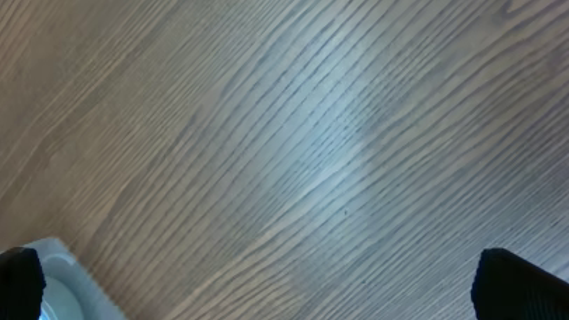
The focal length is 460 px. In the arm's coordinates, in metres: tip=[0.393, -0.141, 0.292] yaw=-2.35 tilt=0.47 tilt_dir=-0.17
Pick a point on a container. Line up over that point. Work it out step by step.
Container: at (94, 313)
Going straight down, the gripper lands at: (352, 134)
Error right in the picture ≈ -0.257 m
Error up in the picture ≈ -0.196 m
Picture right, in the arm's axes = (cos(yaw), sin(yaw)) = (cos(-2.35), sin(-2.35)) = (-0.703, -0.711)
Picture up, in the arm's axes = (-sin(yaw), cos(yaw)) = (0.711, -0.703)
Move = error right * picture right + error up * picture up = -0.257 * (-0.703, -0.711) + (-0.196) * (0.711, -0.703) = (0.041, 0.321) m
Target = tip + move = (0.393, -0.141) + (0.041, 0.321) = (0.434, 0.180) m
Distance to move = sqrt(0.041^2 + 0.321^2) = 0.324 m
Already lined up (within 0.02 m)? 0.324 >= 0.02, so no
